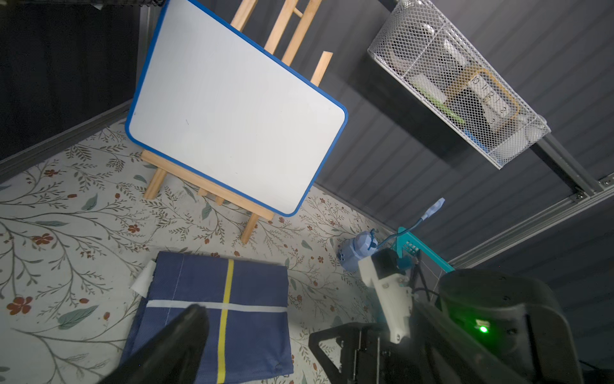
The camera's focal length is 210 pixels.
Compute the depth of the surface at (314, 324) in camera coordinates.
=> 40.5cm
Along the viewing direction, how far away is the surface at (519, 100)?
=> 40.9cm
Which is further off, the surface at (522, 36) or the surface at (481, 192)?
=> the surface at (481, 192)
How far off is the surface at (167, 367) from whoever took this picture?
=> 7.1cm
